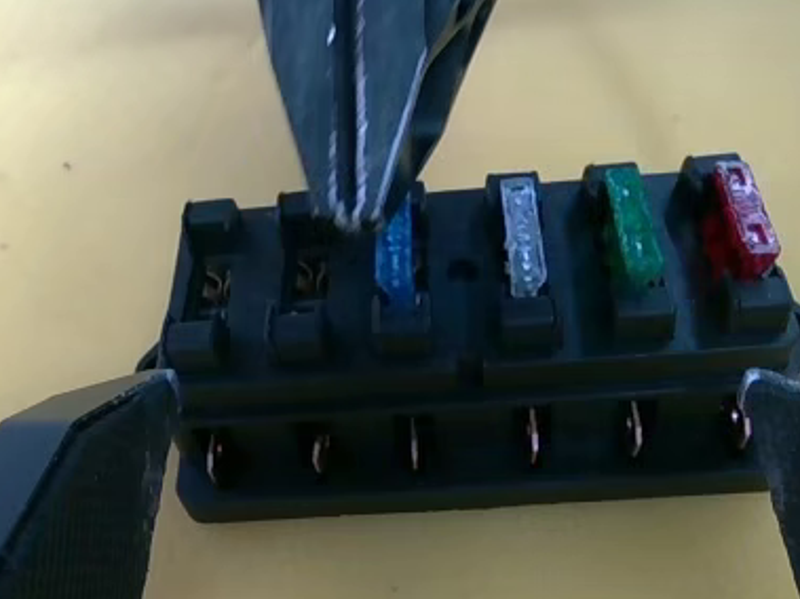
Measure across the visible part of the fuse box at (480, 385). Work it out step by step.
True size ≈ 4.9 cm
Endpoints: (463, 190), (492, 505)
Size in pixels = sqrt((492 - 463)^2 + (505 - 190)^2) = 316 px
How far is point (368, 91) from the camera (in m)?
0.087
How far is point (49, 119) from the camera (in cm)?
19.8
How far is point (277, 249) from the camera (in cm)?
12.9
